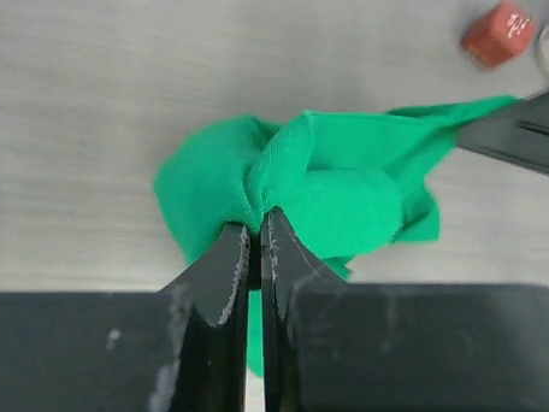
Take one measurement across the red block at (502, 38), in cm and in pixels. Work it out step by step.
Actual span ≈ 6.6 cm
Opposite edges: (481, 17), (519, 54)
Span in the image = √((519 - 481)² + (54 - 17)²) = 53 px
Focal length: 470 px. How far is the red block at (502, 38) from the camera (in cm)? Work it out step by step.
Depth = focal length × actual span / span in the image = 470 × 6.6 / 53 = 58.5 cm
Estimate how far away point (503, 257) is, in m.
0.586
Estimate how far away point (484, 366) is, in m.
0.031
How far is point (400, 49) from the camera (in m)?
0.597
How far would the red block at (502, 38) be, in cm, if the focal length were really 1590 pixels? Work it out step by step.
Depth = focal length × actual span / span in the image = 1590 × 6.6 / 53 = 198.0 cm
